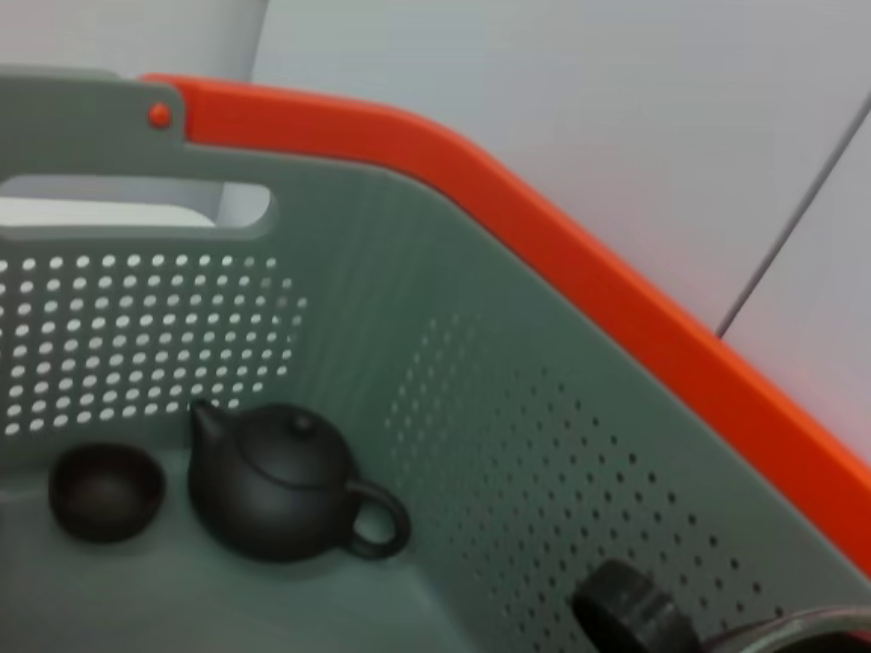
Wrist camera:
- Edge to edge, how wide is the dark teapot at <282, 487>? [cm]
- 8.0cm
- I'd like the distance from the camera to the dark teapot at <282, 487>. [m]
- 0.394m
